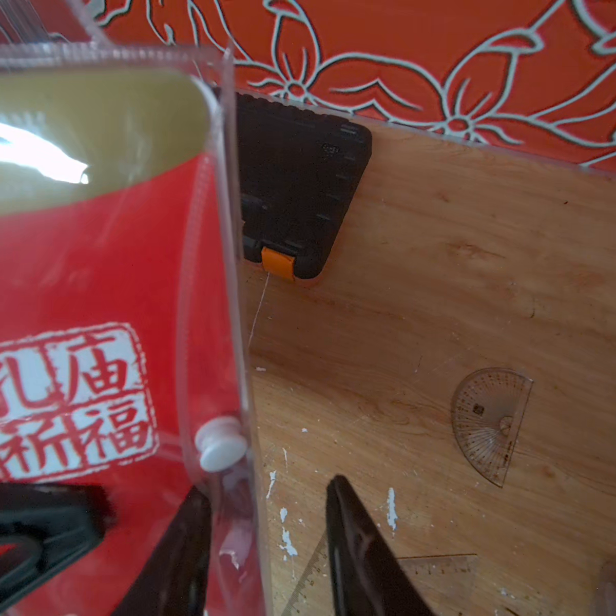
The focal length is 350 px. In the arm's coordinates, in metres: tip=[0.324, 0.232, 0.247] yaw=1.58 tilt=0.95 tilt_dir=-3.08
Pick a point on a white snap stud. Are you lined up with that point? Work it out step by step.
White snap stud: at (222, 443)
Where the gripper would land if it went straight down: (294, 497)
Error right in the picture ≈ -0.012 m
Error up in the picture ≈ 0.011 m
Picture right, in the arm's axes = (cos(yaw), sin(yaw)) = (cos(1.58), sin(1.58)) = (-0.009, 1.000)
Picture up, in the arm's axes = (-sin(yaw), cos(yaw)) = (-1.000, -0.009)
Move = error right × picture right + error up × picture up = -0.012 × (-0.009, 1.000) + 0.011 × (-1.000, -0.009) = (-0.011, -0.012) m
Target = tip + move = (0.324, 0.232) + (-0.011, -0.012) = (0.313, 0.220) m
Length of the move = √((-0.011)² + (-0.012)²) = 0.016 m
Lined up (within 0.02 m)? 0.016 < 0.02, so yes
